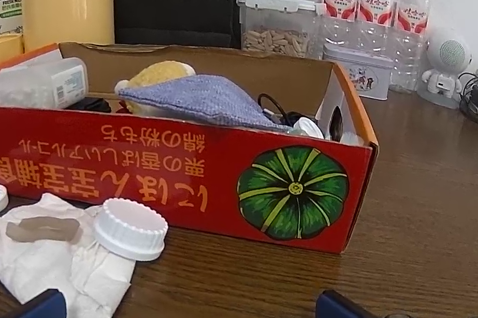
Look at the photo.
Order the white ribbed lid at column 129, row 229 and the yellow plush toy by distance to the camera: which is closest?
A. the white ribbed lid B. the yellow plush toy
A.
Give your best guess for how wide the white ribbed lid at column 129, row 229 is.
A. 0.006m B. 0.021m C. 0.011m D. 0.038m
D.
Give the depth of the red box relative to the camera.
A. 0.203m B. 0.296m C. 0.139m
A.
